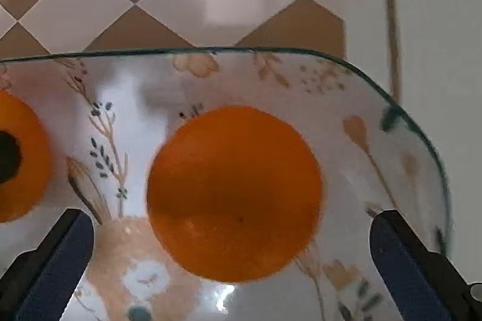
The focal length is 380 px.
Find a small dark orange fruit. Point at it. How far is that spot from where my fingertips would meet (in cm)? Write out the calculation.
Where the fingertips would meet: pixel (233, 214), depth ≈ 12.9 cm
Small dark orange fruit: pixel (234, 184), depth ≈ 11.1 cm
Ahead = object depth - fingertip depth = 11.1 - 12.9 = -1.8 cm
Right of the fingertips ≈ 0.0 cm
Down from the fingertips ≈ -1.4 cm
Distance = √(ahead² + right² + down²) = √((-1.8)² + 0.0² + (-1.4)²) = 2.3 cm
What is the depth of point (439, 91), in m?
0.149
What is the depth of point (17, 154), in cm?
12.5
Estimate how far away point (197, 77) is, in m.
0.150
